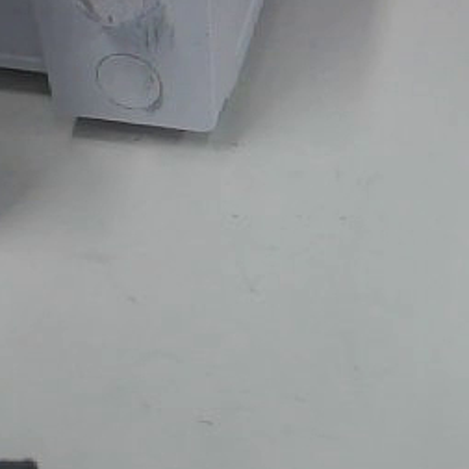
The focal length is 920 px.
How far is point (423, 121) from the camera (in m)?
0.559
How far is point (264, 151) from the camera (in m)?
0.536
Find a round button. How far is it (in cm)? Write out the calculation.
Location: (130, 82)
Endpoints: (99, 81), (160, 81)
Apparent size = 160 - 99 = 61 px
Physical size ≈ 3.4 cm
Distance from the camera = focal length · physical size / apparent size = 920 · 3.4 / 61 = 51.3 cm
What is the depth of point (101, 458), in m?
0.401
